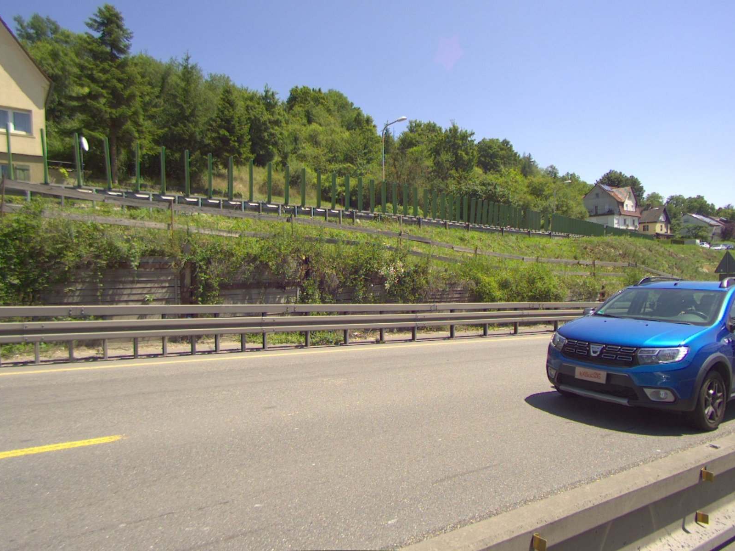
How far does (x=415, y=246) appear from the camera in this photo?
16302 millimetres

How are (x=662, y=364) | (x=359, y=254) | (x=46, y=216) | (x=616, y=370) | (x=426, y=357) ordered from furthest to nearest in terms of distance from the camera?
(x=359, y=254) → (x=46, y=216) → (x=426, y=357) → (x=616, y=370) → (x=662, y=364)

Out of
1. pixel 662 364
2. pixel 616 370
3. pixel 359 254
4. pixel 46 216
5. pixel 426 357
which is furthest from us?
pixel 359 254

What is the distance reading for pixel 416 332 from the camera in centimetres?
1263

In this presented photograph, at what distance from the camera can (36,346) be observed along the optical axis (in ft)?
24.0

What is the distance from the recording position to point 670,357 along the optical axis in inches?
209

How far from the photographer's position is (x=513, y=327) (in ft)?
45.6

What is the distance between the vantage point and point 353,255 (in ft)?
40.6

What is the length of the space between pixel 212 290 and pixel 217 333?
0.94 meters

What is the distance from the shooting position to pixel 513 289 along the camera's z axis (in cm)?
1616

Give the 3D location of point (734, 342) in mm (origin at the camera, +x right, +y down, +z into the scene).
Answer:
(4133, 728, 5309)

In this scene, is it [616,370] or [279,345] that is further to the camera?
[279,345]

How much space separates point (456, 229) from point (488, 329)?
8526 millimetres

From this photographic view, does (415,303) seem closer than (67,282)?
No

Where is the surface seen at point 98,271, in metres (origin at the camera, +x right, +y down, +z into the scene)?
(-5.46, -0.08, 8.91)

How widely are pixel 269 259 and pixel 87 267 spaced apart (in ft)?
12.5

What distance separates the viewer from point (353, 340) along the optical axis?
10.8 metres

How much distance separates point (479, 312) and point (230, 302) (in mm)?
6898

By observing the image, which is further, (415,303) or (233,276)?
(415,303)

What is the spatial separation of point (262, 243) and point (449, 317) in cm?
517

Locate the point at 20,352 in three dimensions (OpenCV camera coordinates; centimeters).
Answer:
(-621, 132, 780)

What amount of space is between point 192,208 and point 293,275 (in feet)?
9.33

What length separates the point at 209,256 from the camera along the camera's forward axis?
10095mm
